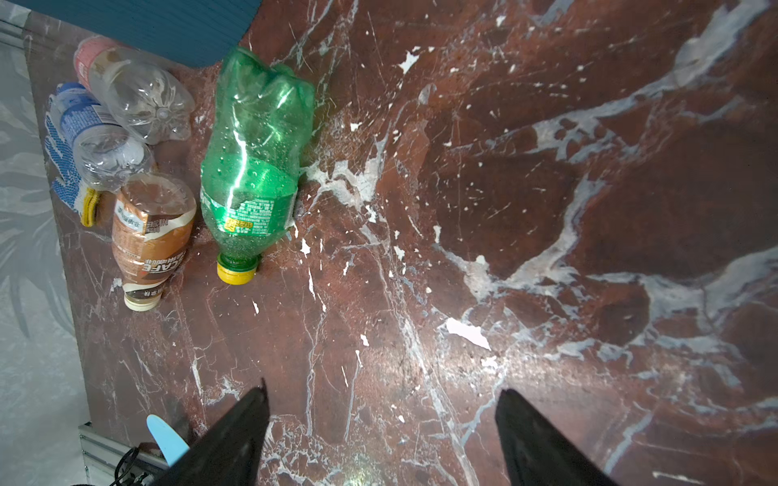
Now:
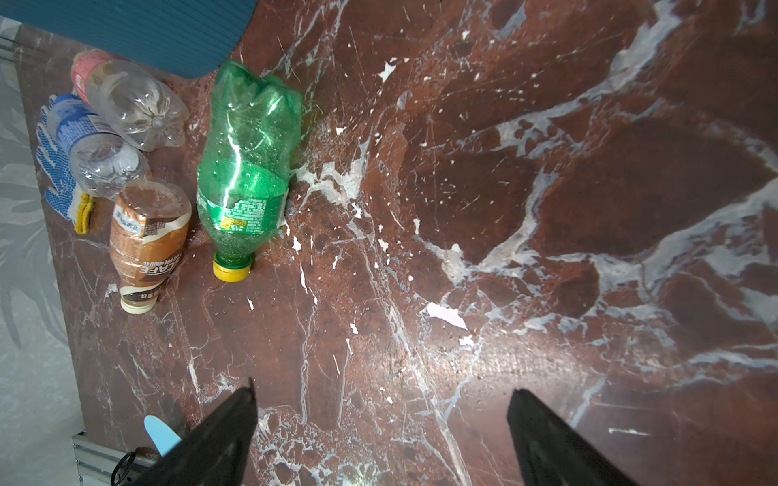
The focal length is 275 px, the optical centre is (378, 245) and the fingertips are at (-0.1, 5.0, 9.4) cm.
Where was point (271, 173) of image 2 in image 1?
[280, 172]
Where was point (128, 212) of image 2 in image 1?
[129, 208]
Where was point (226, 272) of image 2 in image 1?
[230, 275]
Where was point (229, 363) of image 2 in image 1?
[232, 366]
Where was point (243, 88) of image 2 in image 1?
[251, 78]
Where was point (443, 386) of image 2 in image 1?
[461, 409]
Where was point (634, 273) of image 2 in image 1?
[694, 300]
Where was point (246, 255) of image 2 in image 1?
[252, 257]
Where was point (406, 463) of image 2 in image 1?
out of view
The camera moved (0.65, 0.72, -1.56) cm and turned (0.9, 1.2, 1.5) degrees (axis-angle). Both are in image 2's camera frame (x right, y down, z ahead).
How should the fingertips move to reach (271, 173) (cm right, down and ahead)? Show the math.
In image 1: (280, 172)
Lens distortion: small
With the camera's turn undone = (280, 172) rotated by (-0.9, -1.2, -1.5) degrees = (272, 179)
Disparity in y = 179 - 173 = 6 px, too small to triangulate
Estimated depth ≈ 19.0 cm
Right of the camera ≈ -7.4 cm
Down from the camera ≈ -4.6 cm
Offset = (right, down, depth) - fingertips = (-7.4, -4.6, 19.0) - (-0.1, 5.0, 9.4) = (-7.3, -9.6, 9.6) cm
Would the fingertips close on that exact spot? no
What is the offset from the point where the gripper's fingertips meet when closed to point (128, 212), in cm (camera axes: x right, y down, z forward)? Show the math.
In image 1: (129, 208)
Lens distortion: small
With the camera's turn undone = (129, 208) rotated by (-0.9, -1.2, -1.5) degrees = (118, 218)
Disparity in x = 118 - 128 = -10 px
Pixels from centre = 118 - 378 = -260 px
Depth = (focal length · move right - pixels from centre · move ahead) / disparity = (275 · 0.65 - (-260) · (-1.56)) / (-10) = (178.75 - 405.6) / (-10) = -226.85 / (-10) = 22.7 cm
Right of the camera = (x - centre x) · depth / focal length = (128 - 378) · 22.7 / 275 = -20.6 cm
Down from the camera = (y - centre y) · depth / focal length = (212 - 245) · 22.7 / 275 = -2.7 cm
Offset = (right, down, depth) - fingertips = (-20.6, -2.7, 22.7) - (-0.1, 5.0, 9.4) = (-20.5, -7.7, 13.3) cm
Would the fingertips close on that exact spot? no
